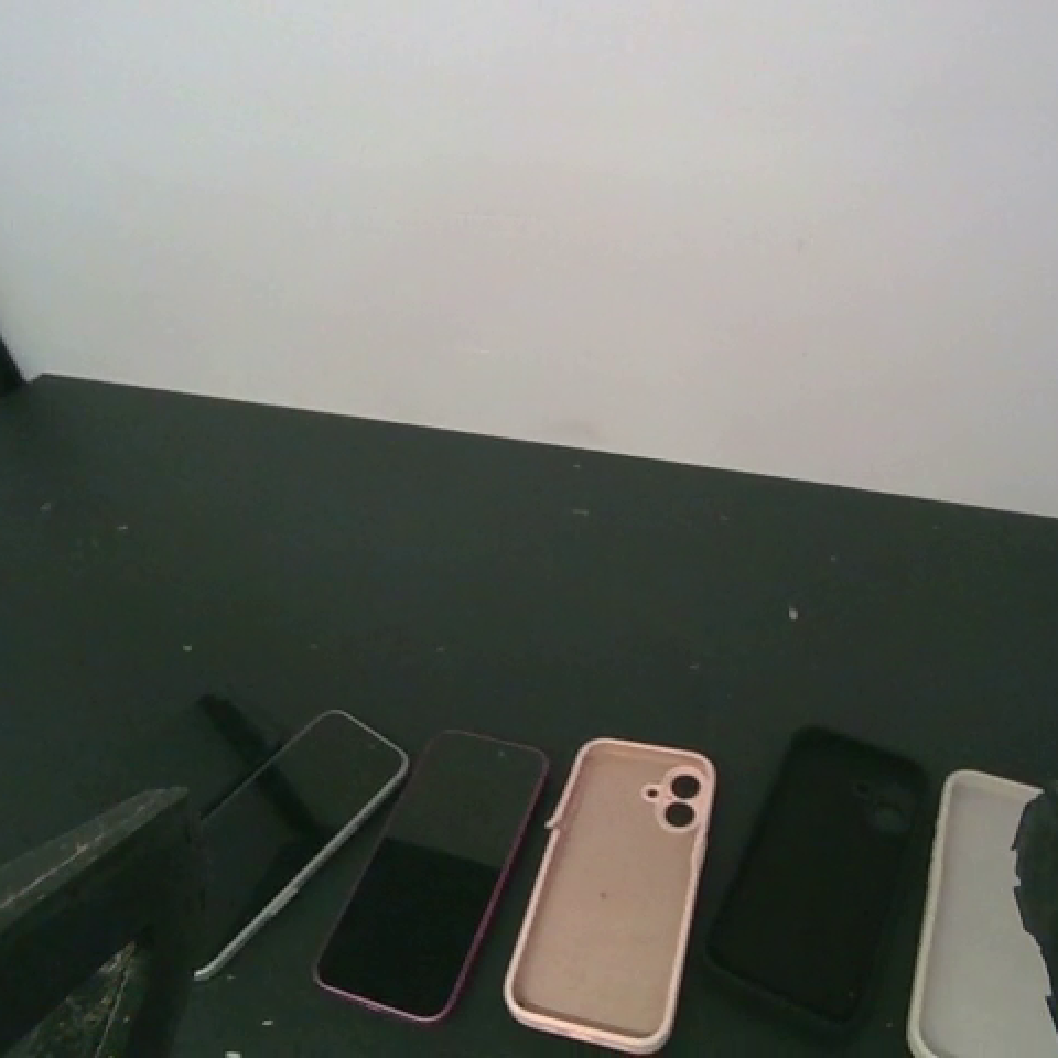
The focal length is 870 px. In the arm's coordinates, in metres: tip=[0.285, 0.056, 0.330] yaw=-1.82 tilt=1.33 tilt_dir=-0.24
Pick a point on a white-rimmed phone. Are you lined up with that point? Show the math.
White-rimmed phone: pixel (300, 827)
Going straight down, the gripper lands: below the image
Offset right in the image: about -0.176 m
Offset up in the image: about 0.197 m
Image right, in the arm's axes = (cos(yaw), sin(yaw)) = (cos(-1.82), sin(-1.82)) = (-0.247, -0.969)
Image up, in the arm's axes = (-sin(yaw), cos(yaw)) = (0.969, -0.247)
Move = offset right * image right + offset up * image up = -0.176 * (-0.247, -0.969) + 0.197 * (0.969, -0.247) = (0.234, 0.122) m
New position = tip + move = (0.285, 0.056) + (0.234, 0.122) = (0.519, 0.178) m
Length of the move = sqrt(0.234^2 + 0.122^2) = 0.264 m
Lined up (within 0.02 m)? 0.264 >= 0.02, so no
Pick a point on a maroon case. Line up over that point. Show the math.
Maroon case: pixel (433, 871)
Going straight down, the gripper lands: below the image
Offset right in the image: about -0.101 m
Offset up in the image: about 0.170 m
Image right, in the arm's axes = (cos(yaw), sin(yaw)) = (cos(-1.82), sin(-1.82)) = (-0.247, -0.969)
Image up, in the arm's axes = (-sin(yaw), cos(yaw)) = (0.969, -0.247)
Move = offset right * image right + offset up * image up = -0.101 * (-0.247, -0.969) + 0.170 * (0.969, -0.247) = (0.190, 0.056) m
New position = tip + move = (0.285, 0.056) + (0.190, 0.056) = (0.475, 0.112) m
Length of the move = sqrt(0.190^2 + 0.056^2) = 0.198 m
Already lined up (within 0.02 m)? 0.198 >= 0.02, so no
